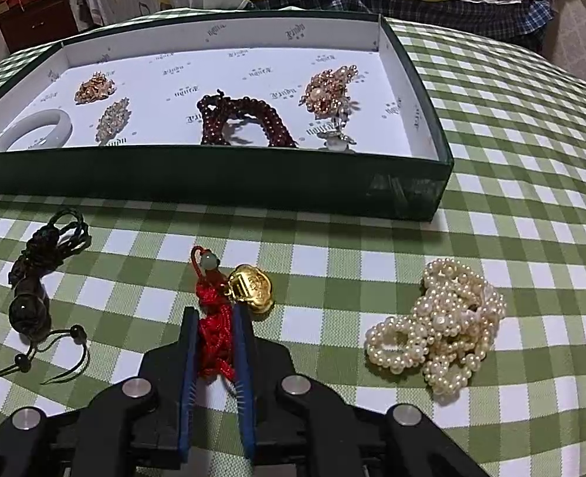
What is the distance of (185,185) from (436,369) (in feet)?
0.424

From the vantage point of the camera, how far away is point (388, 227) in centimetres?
16.0

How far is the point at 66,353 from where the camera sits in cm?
11.6

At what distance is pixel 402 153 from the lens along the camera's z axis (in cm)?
19.1

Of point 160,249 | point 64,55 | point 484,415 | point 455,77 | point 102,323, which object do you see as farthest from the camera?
point 64,55

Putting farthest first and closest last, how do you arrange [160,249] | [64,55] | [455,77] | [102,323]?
[64,55]
[455,77]
[160,249]
[102,323]

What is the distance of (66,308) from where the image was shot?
0.129 meters

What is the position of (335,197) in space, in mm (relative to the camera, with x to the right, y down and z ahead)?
(19, -17, 155)

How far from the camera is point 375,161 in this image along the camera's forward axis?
136 mm

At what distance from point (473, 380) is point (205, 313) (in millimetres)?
105

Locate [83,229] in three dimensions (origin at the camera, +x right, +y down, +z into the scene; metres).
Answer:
(-0.099, -0.004, 0.150)

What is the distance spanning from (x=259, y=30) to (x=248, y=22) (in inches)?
0.49

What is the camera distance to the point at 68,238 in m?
0.147

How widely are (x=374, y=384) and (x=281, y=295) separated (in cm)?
4.9

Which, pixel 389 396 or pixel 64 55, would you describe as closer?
pixel 389 396

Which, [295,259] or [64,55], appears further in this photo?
[64,55]

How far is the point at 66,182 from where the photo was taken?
0.532ft

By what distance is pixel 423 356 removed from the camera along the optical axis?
0.370ft

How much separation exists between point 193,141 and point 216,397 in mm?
146

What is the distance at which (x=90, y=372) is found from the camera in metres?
0.112

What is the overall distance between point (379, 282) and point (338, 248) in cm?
2.4

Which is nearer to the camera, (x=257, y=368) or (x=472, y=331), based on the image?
(x=257, y=368)

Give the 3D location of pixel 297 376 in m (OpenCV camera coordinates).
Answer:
(0.002, 0.032, 0.080)
